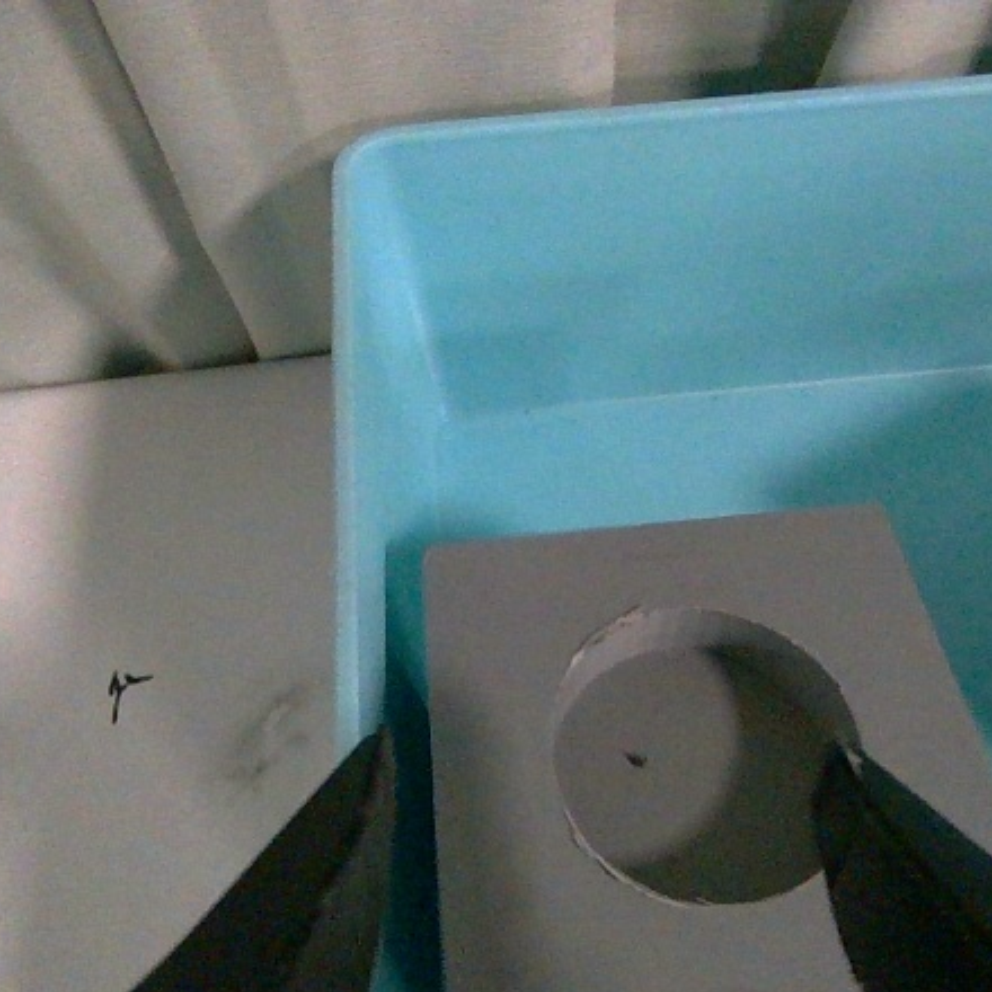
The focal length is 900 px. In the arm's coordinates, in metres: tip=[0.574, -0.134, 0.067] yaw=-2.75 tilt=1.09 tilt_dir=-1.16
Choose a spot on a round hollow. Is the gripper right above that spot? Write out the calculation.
Round hollow: at (697, 731)
Going straight down, the gripper lands at: (561, 868)
Gap right in the picture ≈ 0.027 m
Gap up in the picture ≈ 0.026 m
Picture right, in the arm's axes = (cos(yaw), sin(yaw)) = (cos(-2.75), sin(-2.75)) = (-0.924, -0.382)
Picture up, in the arm's axes = (-sin(yaw), cos(yaw)) = (0.382, -0.924)
Move = gap right · picture right + gap up · picture up = 0.027 · (-0.924, -0.382) + 0.026 · (0.382, -0.924) = (-0.015, -0.034) m
Goal = tip + move = (0.574, -0.134) + (-0.015, -0.034) = (0.559, -0.168) m
Distance to move = √((-0.015)² + (-0.034)²) = 0.037 m
Lined up (within 0.02 m)? 0.037 ≥ 0.02, so no
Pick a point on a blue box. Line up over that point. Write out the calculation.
Blue box: at (934, 303)
Going straight down, the gripper lands at: (561, 868)
Gap right in the picture ≈ 0.116 m
Gap up in the picture ≈ 0.168 m
Picture right, in the arm's axes = (cos(yaw), sin(yaw)) = (cos(-2.75), sin(-2.75)) = (-0.924, -0.382)
Picture up, in the arm's axes = (-sin(yaw), cos(yaw)) = (0.382, -0.924)
Move = gap right · picture right + gap up · picture up = 0.116 · (-0.924, -0.382) + 0.168 · (0.382, -0.924) = (-0.043, -0.200) m
Goal = tip + move = (0.574, -0.134) + (-0.043, -0.200) = (0.531, -0.334) m
Distance to move = √((-0.043)² + (-0.200)²) = 0.205 m
Lined up already (within 0.02 m)? 0.205 ≥ 0.02, so no
